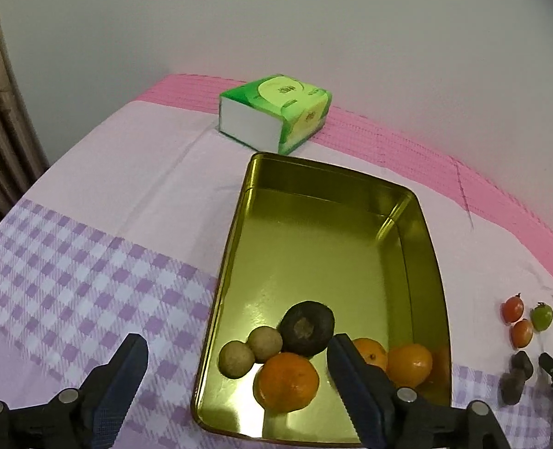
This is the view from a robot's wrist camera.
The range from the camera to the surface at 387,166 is 38.7 cm.
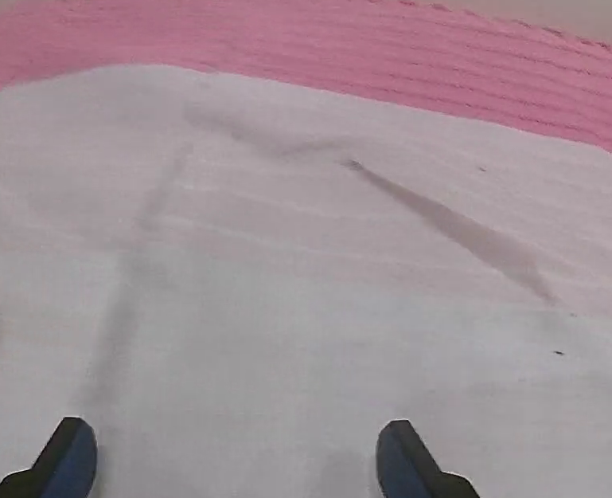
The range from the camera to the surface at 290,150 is 20.9 cm.
